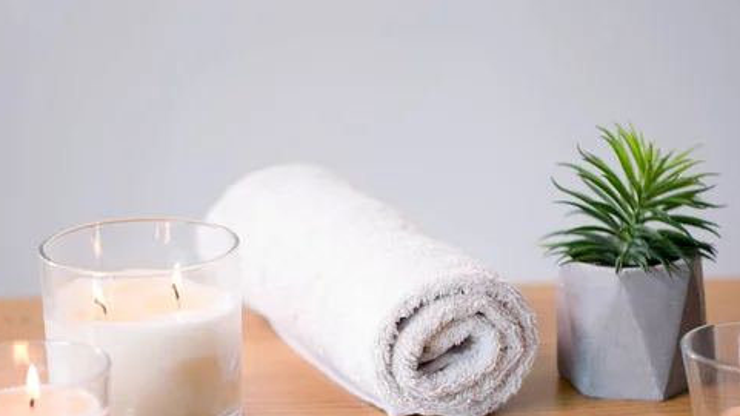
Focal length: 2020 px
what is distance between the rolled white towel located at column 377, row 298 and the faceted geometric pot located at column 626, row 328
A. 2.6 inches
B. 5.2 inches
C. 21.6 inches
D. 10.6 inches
B
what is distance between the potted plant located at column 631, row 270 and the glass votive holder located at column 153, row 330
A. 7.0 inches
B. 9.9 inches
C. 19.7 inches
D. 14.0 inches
B
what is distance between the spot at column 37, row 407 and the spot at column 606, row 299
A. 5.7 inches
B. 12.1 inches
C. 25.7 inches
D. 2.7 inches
B
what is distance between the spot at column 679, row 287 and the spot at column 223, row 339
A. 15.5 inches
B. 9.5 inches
B
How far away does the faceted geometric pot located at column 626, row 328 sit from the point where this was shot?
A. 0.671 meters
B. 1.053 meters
B
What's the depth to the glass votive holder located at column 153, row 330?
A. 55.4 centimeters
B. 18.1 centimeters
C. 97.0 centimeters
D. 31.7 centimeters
C
